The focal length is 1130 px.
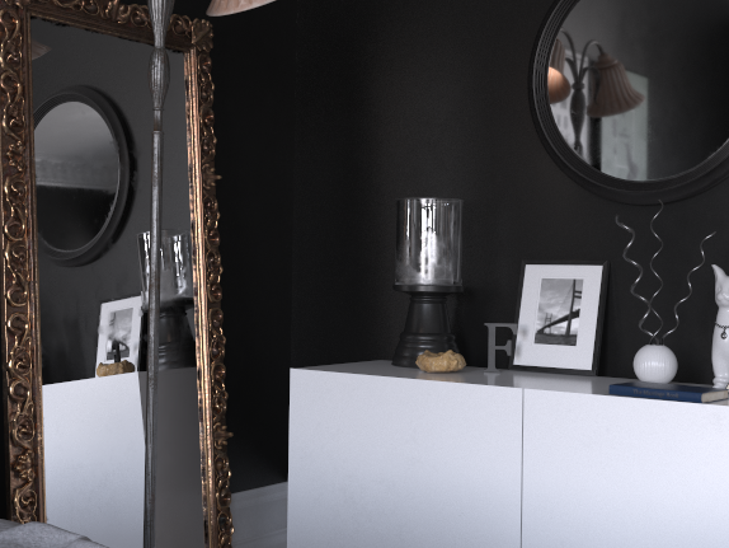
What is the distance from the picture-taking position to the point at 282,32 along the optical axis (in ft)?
15.7

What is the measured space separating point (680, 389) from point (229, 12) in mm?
1777

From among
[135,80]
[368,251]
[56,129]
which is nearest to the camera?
[56,129]

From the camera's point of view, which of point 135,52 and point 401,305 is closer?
point 135,52

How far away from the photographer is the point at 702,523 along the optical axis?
3.15m

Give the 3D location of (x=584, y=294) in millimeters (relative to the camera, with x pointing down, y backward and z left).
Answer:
(71, -4014, -781)

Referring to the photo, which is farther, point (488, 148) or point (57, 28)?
point (488, 148)

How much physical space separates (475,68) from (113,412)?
1.87m

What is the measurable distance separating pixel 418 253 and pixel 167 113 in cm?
107

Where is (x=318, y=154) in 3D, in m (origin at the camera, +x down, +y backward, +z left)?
(-0.51, -4.78, 0.20)

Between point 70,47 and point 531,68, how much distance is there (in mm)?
1655

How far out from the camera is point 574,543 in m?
3.38

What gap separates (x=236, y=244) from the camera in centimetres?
457

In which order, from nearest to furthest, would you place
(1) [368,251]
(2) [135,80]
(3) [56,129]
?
(3) [56,129] → (2) [135,80] → (1) [368,251]

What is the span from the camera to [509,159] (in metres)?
4.25

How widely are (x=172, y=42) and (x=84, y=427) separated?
1.45 meters

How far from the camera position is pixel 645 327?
3.94 metres

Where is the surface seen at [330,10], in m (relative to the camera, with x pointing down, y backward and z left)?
(-1.12, -4.75, 0.14)

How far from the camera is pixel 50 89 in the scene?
146 inches

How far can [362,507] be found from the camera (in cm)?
383

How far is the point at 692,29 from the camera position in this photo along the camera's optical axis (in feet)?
12.5

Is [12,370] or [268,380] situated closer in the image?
[12,370]

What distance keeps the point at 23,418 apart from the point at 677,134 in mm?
2347
